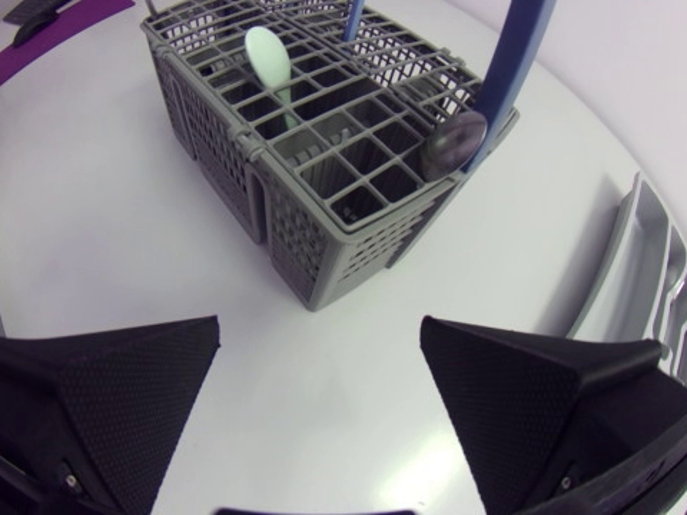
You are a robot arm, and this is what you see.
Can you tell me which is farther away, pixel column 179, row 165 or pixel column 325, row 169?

pixel column 179, row 165

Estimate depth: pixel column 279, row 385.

Around 19.4 centimeters.

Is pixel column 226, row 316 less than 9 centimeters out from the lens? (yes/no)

No

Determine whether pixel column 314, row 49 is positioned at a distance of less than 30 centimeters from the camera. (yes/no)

Yes

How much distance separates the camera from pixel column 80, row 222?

Roughly 20.7 centimeters.

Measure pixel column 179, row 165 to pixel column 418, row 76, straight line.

It comes to 20.4 centimeters.

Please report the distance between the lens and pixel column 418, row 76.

Roughly 15.2 centimeters.

